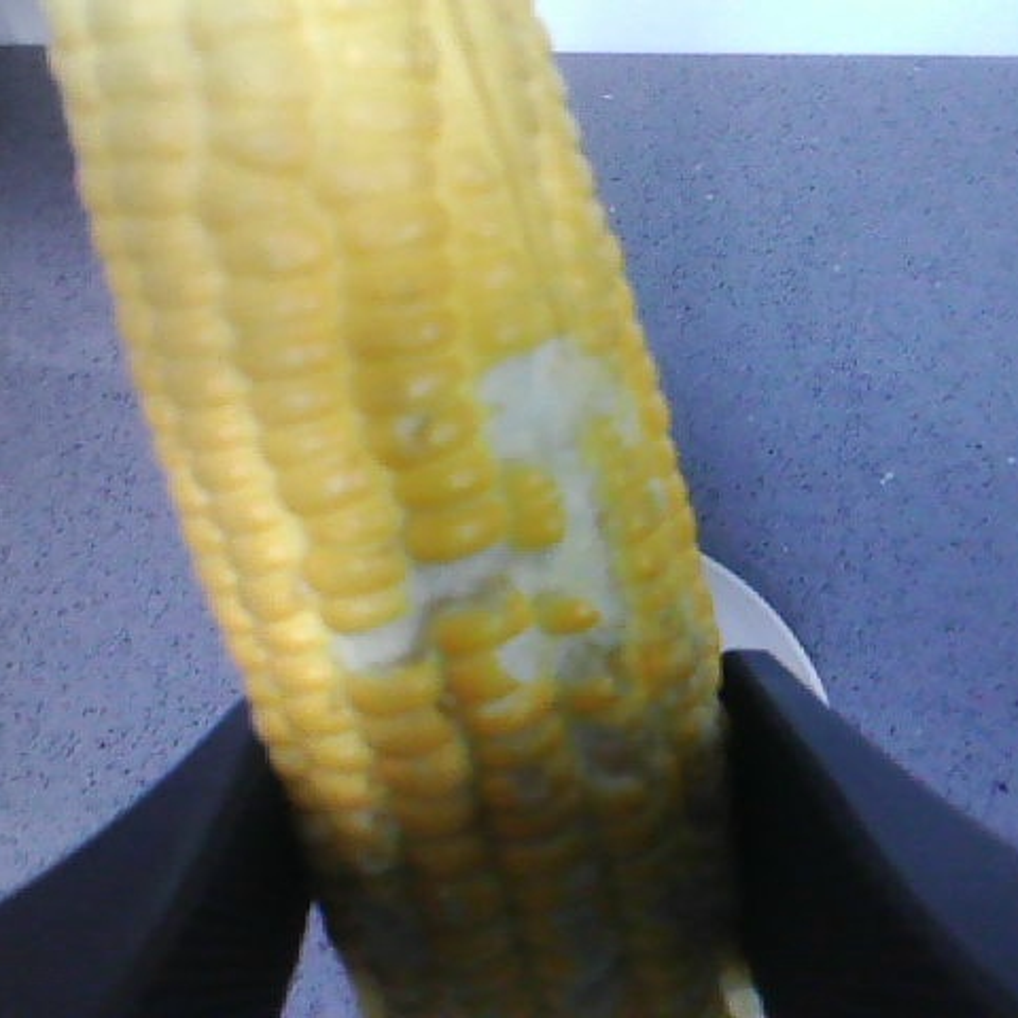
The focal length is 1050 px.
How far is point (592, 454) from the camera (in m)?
0.090
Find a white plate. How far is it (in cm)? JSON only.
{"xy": [749, 626], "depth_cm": 42.1}
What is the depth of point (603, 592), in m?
0.093
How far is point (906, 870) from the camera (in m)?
0.075
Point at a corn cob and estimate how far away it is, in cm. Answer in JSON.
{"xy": [397, 382], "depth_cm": 8.3}
